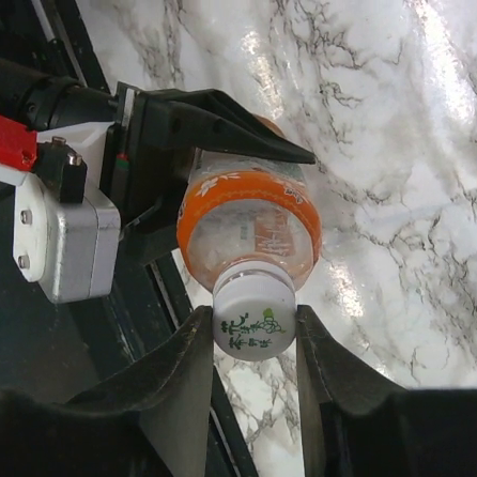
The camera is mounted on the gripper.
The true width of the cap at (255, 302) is 2.6 cm.
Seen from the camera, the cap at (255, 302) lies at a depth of 13.1 cm.
